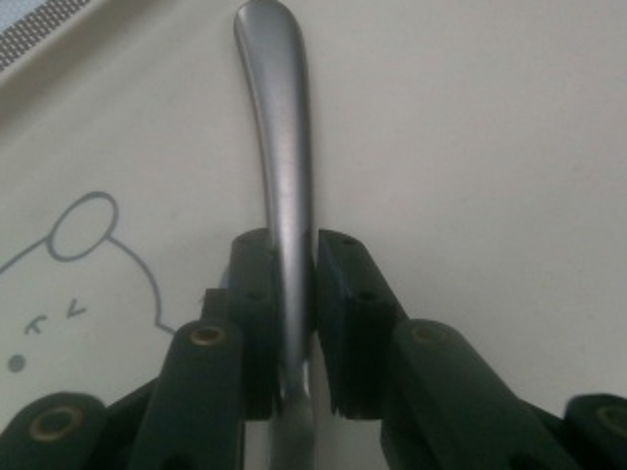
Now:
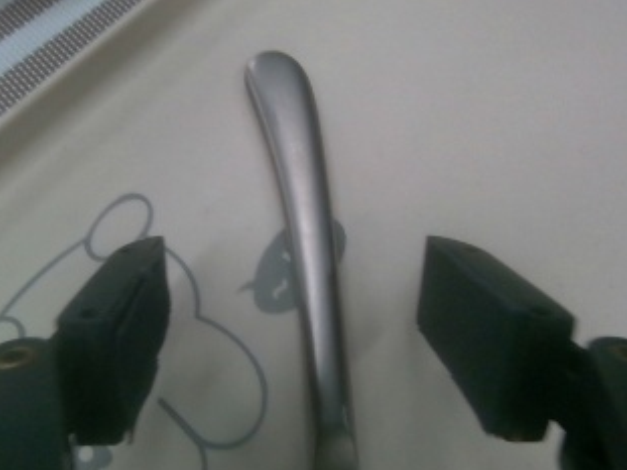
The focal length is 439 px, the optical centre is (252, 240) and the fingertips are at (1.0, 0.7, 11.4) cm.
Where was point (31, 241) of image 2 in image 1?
out of view
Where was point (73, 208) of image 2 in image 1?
[37, 204]
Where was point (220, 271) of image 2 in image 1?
[184, 279]
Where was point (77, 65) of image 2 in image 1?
[59, 39]
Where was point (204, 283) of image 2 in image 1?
[166, 291]
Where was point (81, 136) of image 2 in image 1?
[50, 126]
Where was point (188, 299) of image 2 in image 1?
[149, 307]
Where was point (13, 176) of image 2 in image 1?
out of view
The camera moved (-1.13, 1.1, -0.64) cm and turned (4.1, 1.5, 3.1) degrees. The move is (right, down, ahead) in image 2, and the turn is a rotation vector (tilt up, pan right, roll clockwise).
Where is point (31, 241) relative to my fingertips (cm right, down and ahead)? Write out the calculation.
In image 1: out of view, so can't triangulate
Depth by eye ≈ 12.2 cm
Right of the camera = (x - centre x) * depth / focal length = (31 - 252) * 12.2 / 439 = -6.1 cm
Down from the camera = (y - centre y) * depth / focal length = (241 - 240) * 12.2 / 439 = 0.0 cm
From the fingertips = (right, down, depth) - fingertips = (-6.1, 0.0, 12.2) - (1.0, 0.7, 11.4) = (-7.1, -0.7, 0.8) cm
If I closed now, would that point be between the fingertips? no
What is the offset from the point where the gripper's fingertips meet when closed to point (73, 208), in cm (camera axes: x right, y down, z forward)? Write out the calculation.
In image 1: (37, 204)
Lens distortion: small
With the camera's turn undone = (37, 204) rotated by (-4.1, -1.5, -3.1) degrees = (22, 247)
Shift in x = 22 - 73 = -51 px
Pixels from centre = 22 - 252 = -230 px
Depth = (focal length * move right - pixels from centre * move ahead) / shift = (439 * (-1.13) - (-230) * (-0.64)) / (-51) = (-496.07 - 147.2) / (-51) = -643.27 / (-51) = 12.6 cm
Right of the camera = (x - centre x) * depth / focal length = (73 - 252) * 12.6 / 439 = -5.1 cm
Down from the camera = (y - centre y) * depth / focal length = (208 - 240) * 12.6 / 439 = -0.9 cm
From the fingertips = (right, down, depth) - fingertips = (-5.1, -0.9, 12.6) - (1.0, 0.7, 11.4) = (-6.1, -1.6, 1.2) cm
If I closed now, would that point be between the fingertips? no
